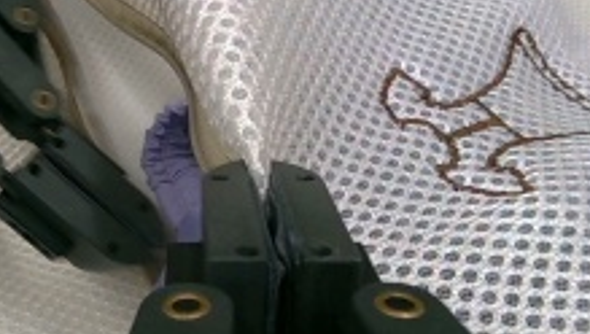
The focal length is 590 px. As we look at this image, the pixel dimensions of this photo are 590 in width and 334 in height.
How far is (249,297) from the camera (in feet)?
0.253

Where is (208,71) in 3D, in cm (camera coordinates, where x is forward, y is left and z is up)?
(13.1, 2.0, 2.2)

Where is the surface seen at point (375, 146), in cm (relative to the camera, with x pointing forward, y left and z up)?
(17.5, -2.2, 0.6)

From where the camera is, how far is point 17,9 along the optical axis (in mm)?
151

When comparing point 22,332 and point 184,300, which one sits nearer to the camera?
point 184,300

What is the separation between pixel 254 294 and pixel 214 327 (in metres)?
0.013

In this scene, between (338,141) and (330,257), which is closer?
(330,257)

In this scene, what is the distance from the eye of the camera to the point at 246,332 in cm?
7.8

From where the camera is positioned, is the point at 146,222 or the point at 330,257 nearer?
the point at 330,257

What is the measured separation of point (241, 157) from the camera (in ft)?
0.392

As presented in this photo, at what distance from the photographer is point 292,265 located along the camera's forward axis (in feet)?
0.262

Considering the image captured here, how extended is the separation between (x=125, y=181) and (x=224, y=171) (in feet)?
0.235

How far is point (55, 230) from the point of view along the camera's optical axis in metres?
0.158

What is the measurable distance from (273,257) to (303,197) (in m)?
0.013

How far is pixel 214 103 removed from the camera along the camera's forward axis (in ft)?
0.423

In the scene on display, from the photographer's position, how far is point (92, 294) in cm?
18.0

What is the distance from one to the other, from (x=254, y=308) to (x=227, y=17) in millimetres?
82

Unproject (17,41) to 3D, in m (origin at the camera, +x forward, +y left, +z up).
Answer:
(0.151, 0.076, 0.034)

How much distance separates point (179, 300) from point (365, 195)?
10.1 centimetres

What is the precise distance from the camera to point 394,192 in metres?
0.169
